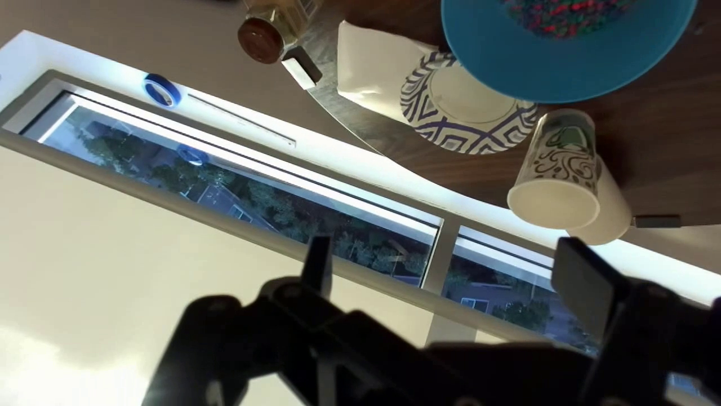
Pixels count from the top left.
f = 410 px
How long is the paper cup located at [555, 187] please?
13.3 cm
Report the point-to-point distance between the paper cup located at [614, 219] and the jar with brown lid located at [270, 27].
47.3 cm
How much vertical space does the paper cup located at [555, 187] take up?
10.6 cm
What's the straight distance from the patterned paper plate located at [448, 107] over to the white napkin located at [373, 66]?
10.3 cm
